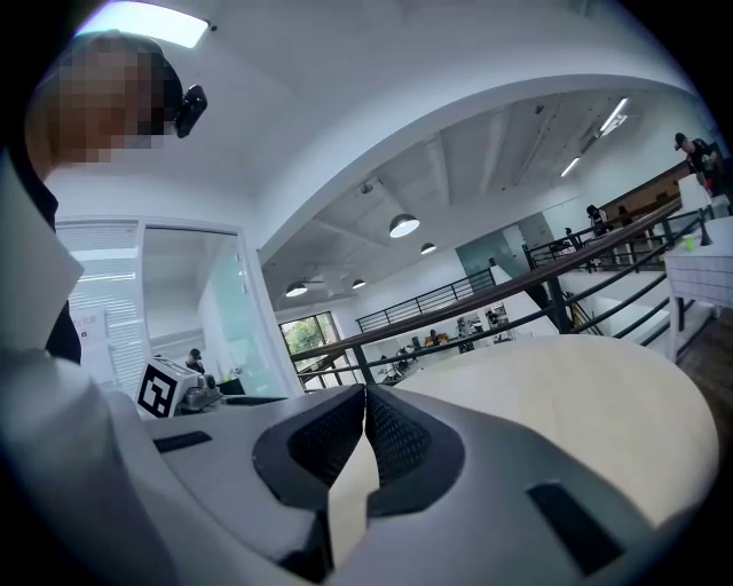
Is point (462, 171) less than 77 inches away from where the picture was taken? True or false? False
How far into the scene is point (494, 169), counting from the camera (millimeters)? 3508
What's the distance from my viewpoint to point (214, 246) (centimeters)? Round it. 127
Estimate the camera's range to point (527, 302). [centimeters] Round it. 307
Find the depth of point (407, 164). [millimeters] 3014
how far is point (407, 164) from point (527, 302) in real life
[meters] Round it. 4.00
